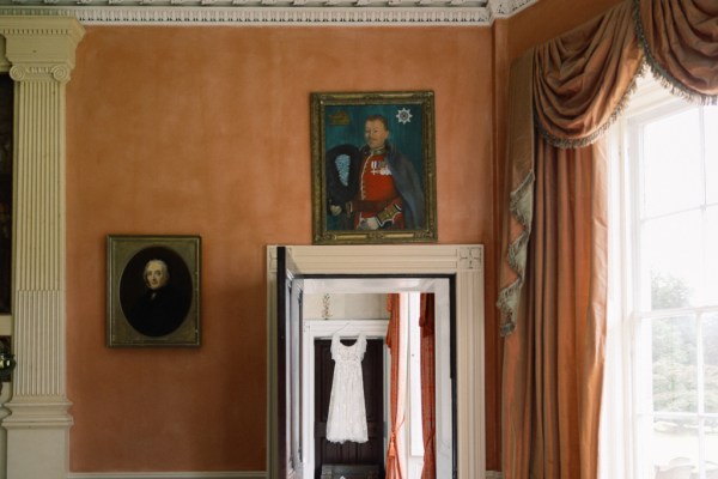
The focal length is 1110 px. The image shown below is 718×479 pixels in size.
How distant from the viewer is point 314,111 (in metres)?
6.86

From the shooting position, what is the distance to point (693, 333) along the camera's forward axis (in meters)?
5.45

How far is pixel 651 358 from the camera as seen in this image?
5781 mm

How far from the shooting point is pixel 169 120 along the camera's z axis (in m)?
6.86

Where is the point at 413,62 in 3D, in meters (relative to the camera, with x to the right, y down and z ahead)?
(0.34, -1.10, 6.91)

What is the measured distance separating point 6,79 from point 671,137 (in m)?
3.94

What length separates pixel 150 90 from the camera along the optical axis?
6875 mm

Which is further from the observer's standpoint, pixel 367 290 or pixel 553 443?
pixel 367 290

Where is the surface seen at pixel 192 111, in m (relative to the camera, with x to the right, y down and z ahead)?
(-1.03, -0.79, 6.87)

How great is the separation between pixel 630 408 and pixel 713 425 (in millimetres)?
642

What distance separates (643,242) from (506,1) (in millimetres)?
1808

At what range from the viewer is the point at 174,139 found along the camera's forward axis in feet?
22.5

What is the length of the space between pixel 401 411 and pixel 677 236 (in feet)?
22.9

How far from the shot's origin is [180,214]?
6805 millimetres

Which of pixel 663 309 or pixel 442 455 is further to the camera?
pixel 442 455

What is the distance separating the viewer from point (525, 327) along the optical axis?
6.27 meters

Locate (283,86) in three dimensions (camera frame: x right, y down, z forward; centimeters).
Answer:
(-47, -95, 689)

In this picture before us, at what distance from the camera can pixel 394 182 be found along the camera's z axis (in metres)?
6.81

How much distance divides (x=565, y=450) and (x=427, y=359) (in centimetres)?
475

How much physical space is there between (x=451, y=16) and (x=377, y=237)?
4.78 ft
